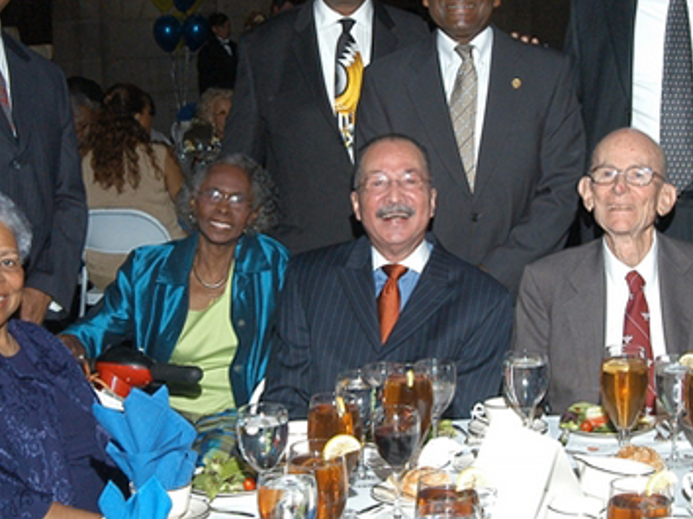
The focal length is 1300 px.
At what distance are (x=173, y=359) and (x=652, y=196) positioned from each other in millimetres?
1465

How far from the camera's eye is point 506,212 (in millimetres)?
3718

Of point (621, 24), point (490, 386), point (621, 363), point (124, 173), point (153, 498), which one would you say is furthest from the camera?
point (124, 173)

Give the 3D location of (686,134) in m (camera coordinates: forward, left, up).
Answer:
(3.56, -0.94, 0.35)

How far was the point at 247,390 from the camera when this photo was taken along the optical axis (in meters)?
3.71

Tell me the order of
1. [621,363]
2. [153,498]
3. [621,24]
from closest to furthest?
[153,498]
[621,363]
[621,24]

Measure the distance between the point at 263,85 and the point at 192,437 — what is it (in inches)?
86.3

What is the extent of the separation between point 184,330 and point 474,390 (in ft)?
3.45

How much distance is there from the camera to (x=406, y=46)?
394 cm

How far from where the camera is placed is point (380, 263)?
10.2 feet

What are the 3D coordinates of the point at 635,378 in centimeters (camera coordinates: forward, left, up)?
(226, -50, -21)

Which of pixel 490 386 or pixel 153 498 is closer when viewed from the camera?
pixel 153 498

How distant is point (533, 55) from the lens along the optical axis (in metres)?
3.71

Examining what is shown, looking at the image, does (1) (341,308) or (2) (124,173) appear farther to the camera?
(2) (124,173)

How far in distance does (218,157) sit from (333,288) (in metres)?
1.02

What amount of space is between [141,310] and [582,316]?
4.38ft

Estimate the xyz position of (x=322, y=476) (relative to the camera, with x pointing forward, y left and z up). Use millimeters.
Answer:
(1849, 34, -304)

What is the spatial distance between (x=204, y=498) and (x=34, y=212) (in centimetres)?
154

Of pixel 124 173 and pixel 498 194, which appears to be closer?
pixel 498 194

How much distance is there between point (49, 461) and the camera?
263cm

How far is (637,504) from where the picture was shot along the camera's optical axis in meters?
1.60

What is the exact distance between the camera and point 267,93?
418cm

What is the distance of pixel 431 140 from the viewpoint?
12.2 feet
